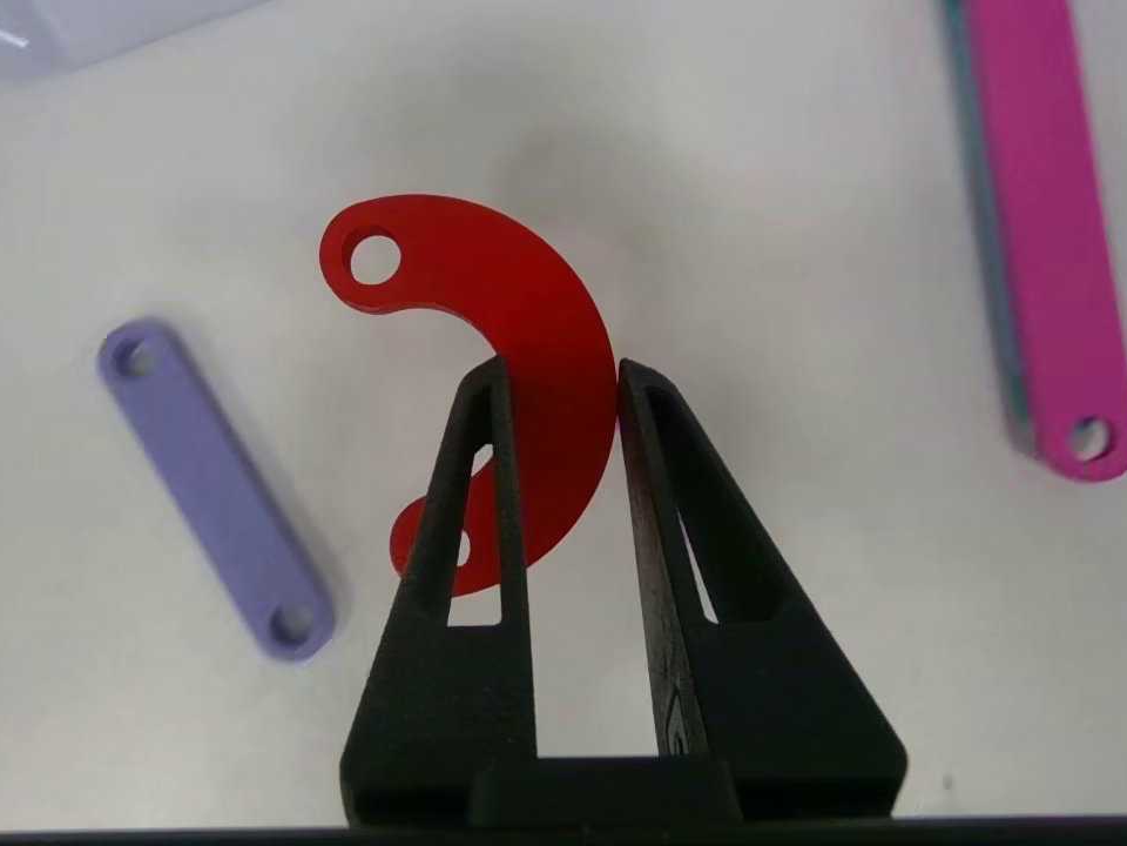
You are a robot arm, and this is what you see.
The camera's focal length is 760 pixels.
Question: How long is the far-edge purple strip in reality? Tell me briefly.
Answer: I make the far-edge purple strip about 9.0 cm.

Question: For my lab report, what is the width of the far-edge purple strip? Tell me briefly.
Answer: That'd be about 2.1 cm.

